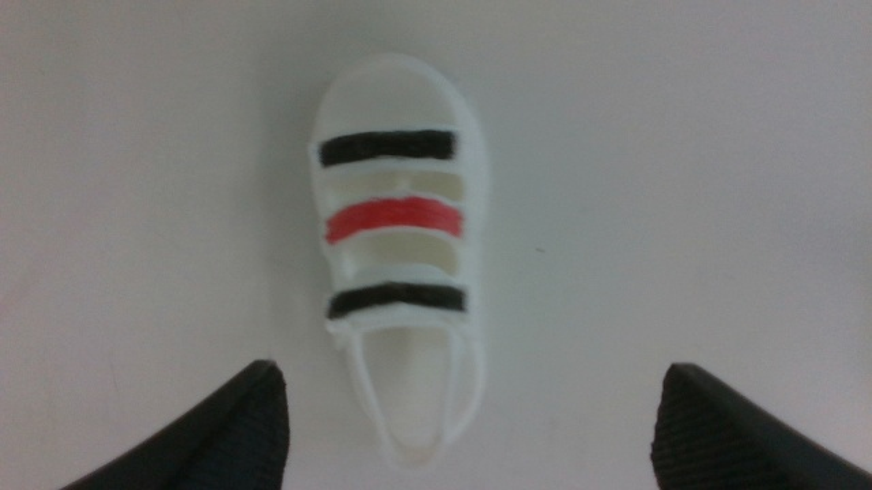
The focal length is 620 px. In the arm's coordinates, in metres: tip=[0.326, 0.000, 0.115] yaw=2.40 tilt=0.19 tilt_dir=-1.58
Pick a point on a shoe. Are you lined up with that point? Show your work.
Shoe: pixel (398, 155)
Going straight down, the gripper lands at: (492, 270)
Offset right in the image ≈ -0.031 m
Offset up in the image ≈ 0.042 m
Image right, in the arm's axes = (cos(yaw), sin(yaw)) = (cos(2.40), sin(2.40)) = (-0.737, 0.675)
Image up, in the arm's axes = (-sin(yaw), cos(yaw)) = (-0.675, -0.737)
Move = offset right * image right + offset up * image up = -0.031 * (-0.737, 0.675) + 0.042 * (-0.675, -0.737) = (-0.006, -0.052) m
Target = tip + move = (0.326, 0.000) + (-0.006, -0.052) = (0.320, -0.052) m
Distance to move = sqrt((-0.006)^2 + (-0.052)^2) = 0.052 m
Lined up (within 0.02 m)? 0.052 >= 0.02, so no
